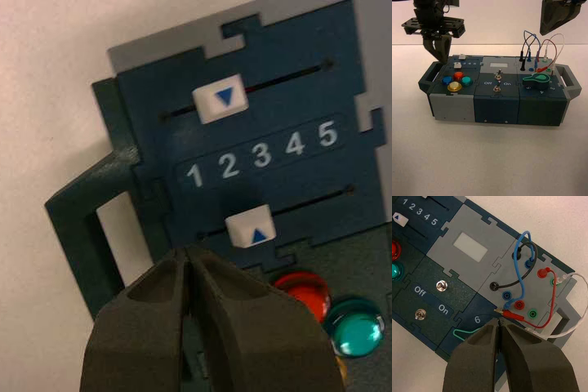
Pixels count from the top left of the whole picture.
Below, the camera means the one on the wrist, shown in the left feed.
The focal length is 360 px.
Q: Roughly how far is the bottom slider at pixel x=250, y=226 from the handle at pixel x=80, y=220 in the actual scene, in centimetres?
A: Roughly 7.3 cm
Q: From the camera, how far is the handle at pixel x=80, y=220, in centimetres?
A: Roughly 15.1 cm
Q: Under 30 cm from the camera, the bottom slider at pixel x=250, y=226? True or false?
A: True
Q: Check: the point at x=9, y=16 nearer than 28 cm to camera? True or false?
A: True
